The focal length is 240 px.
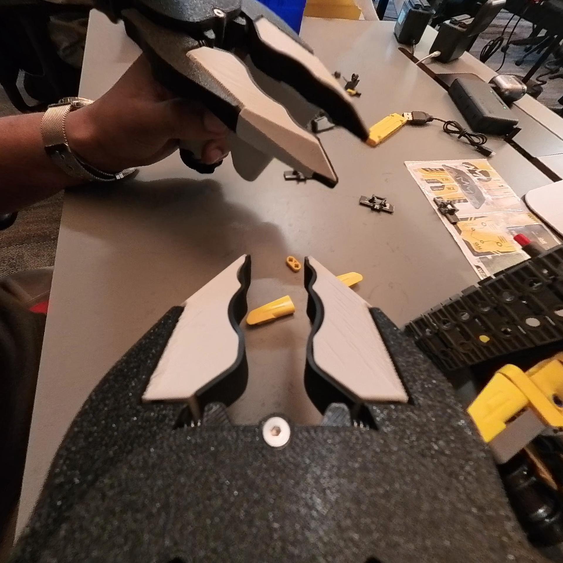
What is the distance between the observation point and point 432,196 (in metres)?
0.279

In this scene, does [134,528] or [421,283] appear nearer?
[134,528]

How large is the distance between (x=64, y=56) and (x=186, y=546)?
48.83 inches

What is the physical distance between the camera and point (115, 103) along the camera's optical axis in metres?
0.169

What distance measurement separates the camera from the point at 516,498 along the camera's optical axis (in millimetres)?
88

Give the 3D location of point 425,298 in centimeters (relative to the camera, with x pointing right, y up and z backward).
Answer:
(12.9, -1.5, -21.1)

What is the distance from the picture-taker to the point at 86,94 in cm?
30.7

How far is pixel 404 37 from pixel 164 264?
2.283ft

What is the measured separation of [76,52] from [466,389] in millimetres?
1262

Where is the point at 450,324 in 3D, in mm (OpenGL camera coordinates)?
(108, -28, -151)

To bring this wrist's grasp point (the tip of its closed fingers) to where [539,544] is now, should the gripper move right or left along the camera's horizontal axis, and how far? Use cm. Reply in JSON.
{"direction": "right", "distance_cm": 9.0}

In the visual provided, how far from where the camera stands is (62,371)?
15.4 centimetres

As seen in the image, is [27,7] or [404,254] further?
[27,7]

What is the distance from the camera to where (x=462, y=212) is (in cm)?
27.1

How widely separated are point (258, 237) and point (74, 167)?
0.166 meters

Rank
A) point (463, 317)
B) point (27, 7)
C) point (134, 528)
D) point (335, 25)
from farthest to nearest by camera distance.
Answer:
point (27, 7) > point (335, 25) > point (463, 317) > point (134, 528)

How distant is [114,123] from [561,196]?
0.494 m

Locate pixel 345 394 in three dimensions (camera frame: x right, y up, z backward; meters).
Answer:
(0.018, -0.031, -0.065)

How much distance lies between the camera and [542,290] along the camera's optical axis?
4.57 inches

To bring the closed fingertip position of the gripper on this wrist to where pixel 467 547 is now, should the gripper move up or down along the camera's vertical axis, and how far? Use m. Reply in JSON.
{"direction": "down", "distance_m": 0.057}

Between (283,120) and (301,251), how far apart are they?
0.111 metres

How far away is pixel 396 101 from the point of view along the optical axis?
0.384 metres

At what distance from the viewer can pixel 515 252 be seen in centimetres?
24.9

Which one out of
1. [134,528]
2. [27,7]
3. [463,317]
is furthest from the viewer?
[27,7]

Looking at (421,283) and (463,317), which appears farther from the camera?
(421,283)

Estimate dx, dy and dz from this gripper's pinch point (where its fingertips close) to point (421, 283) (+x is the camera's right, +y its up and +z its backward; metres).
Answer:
(0.129, -0.017, -0.065)

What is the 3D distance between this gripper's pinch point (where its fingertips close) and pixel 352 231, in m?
0.119
